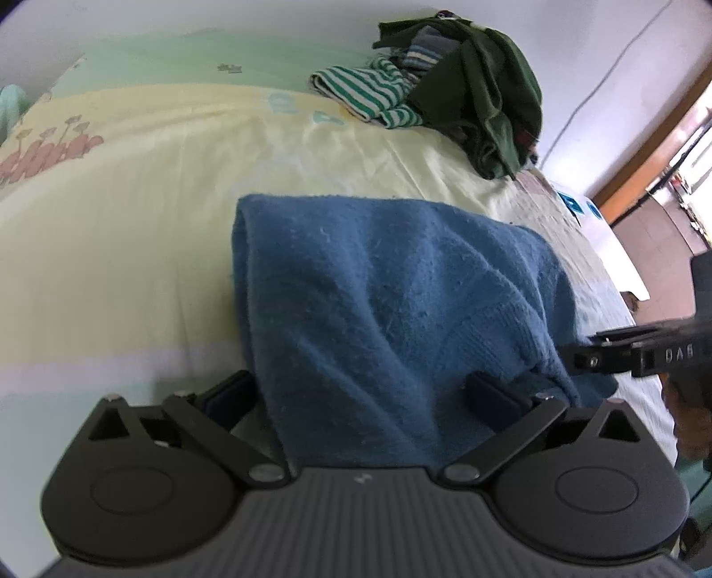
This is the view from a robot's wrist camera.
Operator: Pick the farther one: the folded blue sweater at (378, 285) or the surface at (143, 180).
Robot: surface at (143, 180)
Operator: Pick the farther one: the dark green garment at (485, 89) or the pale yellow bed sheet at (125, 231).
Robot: dark green garment
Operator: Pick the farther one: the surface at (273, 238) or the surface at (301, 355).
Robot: surface at (273, 238)
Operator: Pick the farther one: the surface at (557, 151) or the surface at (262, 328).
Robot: surface at (557, 151)
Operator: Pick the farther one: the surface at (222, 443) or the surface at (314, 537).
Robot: surface at (222, 443)
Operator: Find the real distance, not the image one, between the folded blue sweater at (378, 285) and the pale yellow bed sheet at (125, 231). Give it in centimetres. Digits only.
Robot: 16.2
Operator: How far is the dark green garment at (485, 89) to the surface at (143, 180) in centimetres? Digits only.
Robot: 39.0
